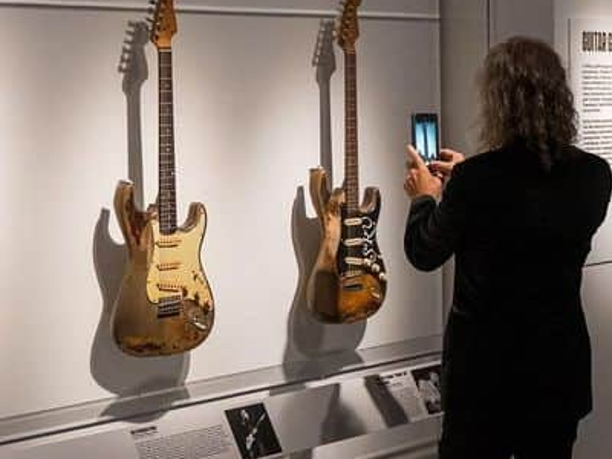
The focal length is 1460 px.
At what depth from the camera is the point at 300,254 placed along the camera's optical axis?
406 centimetres

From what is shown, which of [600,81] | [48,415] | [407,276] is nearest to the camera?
[48,415]

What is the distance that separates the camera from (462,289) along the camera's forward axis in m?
3.27

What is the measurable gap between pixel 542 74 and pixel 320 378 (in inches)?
45.6

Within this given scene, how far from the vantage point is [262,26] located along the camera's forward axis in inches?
152

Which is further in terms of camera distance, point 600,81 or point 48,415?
point 600,81

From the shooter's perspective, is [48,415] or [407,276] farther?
[407,276]

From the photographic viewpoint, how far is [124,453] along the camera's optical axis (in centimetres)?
340

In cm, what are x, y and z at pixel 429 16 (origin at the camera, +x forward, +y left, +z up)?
(431, -36, 63)

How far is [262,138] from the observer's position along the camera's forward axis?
3921mm

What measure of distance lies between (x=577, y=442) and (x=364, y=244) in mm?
1564

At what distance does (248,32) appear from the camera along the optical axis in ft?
12.6

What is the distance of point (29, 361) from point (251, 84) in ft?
3.13

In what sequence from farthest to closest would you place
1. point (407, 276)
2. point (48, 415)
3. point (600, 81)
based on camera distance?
point (600, 81), point (407, 276), point (48, 415)

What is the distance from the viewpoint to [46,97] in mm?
3445

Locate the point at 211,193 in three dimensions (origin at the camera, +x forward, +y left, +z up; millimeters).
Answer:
(3796, 244, 93)

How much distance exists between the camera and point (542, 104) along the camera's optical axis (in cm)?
319

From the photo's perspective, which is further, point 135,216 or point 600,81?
point 600,81

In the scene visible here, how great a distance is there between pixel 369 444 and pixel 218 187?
3.26 ft

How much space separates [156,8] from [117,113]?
0.27m

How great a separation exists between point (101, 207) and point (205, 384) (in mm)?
571

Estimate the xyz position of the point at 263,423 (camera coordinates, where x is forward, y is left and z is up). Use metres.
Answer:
(3.72, 0.11, -0.49)

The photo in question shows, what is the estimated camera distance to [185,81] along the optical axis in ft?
12.2
